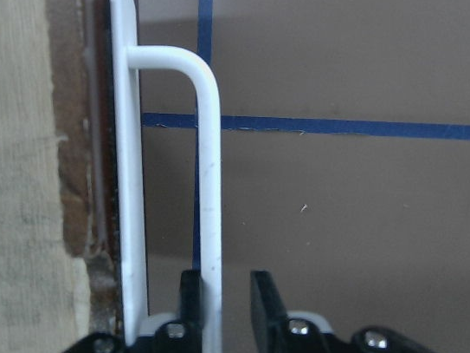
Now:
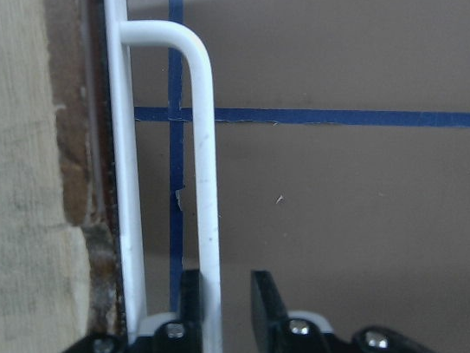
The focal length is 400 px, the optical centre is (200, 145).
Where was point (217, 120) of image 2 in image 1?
[244, 129]
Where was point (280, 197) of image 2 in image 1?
[305, 206]
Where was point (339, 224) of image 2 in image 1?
[363, 234]
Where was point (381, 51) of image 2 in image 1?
[410, 63]
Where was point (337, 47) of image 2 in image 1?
[365, 58]
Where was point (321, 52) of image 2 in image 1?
[350, 63]
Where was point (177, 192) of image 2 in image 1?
hidden
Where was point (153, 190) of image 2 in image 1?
[177, 196]
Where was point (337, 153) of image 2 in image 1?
[362, 163]
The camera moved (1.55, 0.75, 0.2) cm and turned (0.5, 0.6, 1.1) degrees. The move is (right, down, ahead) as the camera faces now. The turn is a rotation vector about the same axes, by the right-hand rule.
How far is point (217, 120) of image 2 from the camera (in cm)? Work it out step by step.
Match in image 1: (244, 129)
Lens distortion: small
Corrected for the turn = (244, 129) rotated by (-0.5, -0.6, -1.1) degrees = (239, 132)
Parallax in x = 239 - 217 = 22 px
Pixels from centre = 239 - 200 = 39 px
Depth = (focal length × move right - pixels from centre × move ahead) / parallax = (400 × 1.55 - 39 × 0.2) / 22 = (620 - 7.8) / 22 = 612.2 / 22 = 27.8 cm
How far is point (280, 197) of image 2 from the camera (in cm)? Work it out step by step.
Match in image 1: (305, 206)
Lens distortion: small
Corrected for the turn = (305, 206) rotated by (-0.5, -0.6, -1.1) degrees = (302, 207)
Parallax in x = 302 - 280 = 22 px
Pixels from centre = 302 - 200 = 102 px
Depth = (focal length × move right - pixels from centre × move ahead) / parallax = (400 × 1.55 - 102 × 0.2) / 22 = (620 - 20.4) / 22 = 599.6 / 22 = 27.3 cm
